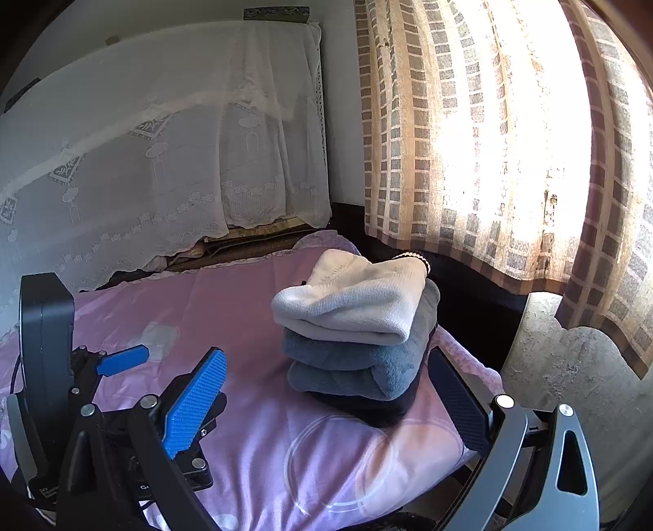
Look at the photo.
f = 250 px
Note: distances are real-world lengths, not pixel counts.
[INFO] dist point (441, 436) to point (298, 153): 1.049 meters.
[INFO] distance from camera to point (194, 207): 0.817 meters.
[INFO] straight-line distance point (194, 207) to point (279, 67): 0.723 meters.
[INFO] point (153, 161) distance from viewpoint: 0.710 meters.
